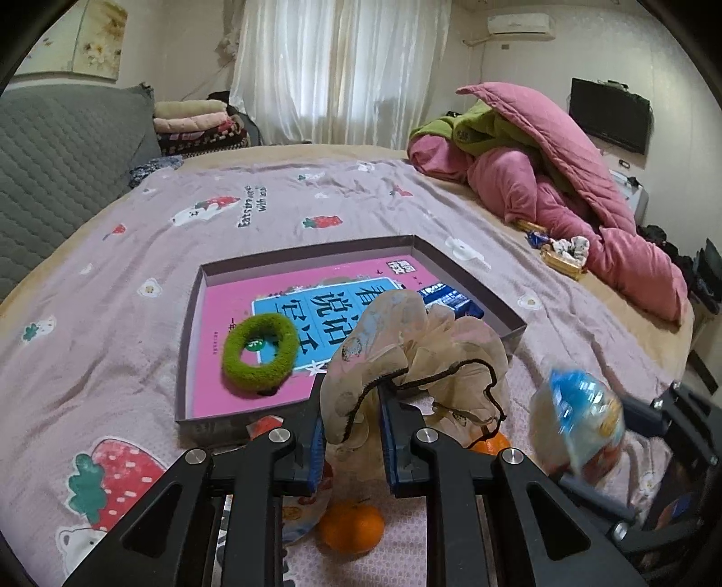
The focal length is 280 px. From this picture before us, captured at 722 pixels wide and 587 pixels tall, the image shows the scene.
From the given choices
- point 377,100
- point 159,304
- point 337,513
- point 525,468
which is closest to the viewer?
point 525,468

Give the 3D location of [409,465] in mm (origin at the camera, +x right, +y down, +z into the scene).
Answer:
(15, 44, 69)

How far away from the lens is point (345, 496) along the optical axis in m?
0.140

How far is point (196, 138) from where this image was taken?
132.4 centimetres

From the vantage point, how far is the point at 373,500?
14.6cm

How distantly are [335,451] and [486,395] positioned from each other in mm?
76

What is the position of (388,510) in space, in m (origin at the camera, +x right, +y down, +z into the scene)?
(0.020, 0.127, 0.143)

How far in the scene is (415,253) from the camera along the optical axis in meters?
0.393

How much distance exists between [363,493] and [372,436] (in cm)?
7.3

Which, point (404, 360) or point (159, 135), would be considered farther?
point (159, 135)

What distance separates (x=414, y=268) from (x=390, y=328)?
27.4 cm

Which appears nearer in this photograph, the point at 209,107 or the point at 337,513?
the point at 337,513

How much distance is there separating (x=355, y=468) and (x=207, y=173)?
97.0cm

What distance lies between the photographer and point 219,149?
1.461 meters

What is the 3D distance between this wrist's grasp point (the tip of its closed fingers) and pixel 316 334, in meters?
0.132

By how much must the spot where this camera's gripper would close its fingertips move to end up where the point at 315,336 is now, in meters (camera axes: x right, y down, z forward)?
(-0.038, -0.010, 0.124)

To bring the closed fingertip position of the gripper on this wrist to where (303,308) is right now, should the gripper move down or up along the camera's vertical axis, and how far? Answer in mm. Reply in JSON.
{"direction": "up", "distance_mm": 36}

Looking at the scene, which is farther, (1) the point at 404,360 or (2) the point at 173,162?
(2) the point at 173,162

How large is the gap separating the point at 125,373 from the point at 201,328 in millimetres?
99

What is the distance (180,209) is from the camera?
1.638 ft

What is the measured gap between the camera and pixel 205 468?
0.060 meters

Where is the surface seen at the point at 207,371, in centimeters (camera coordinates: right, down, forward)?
(-12.7, 5.3, 21.0)

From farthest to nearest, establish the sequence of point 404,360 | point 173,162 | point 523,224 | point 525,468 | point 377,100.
point 377,100, point 173,162, point 523,224, point 404,360, point 525,468

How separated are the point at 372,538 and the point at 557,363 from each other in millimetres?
248

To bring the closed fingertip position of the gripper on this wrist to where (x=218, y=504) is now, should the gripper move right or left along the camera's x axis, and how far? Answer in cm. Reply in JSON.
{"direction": "left", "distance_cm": 4.1}

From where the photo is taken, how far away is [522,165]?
0.549 metres

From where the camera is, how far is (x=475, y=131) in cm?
74.3
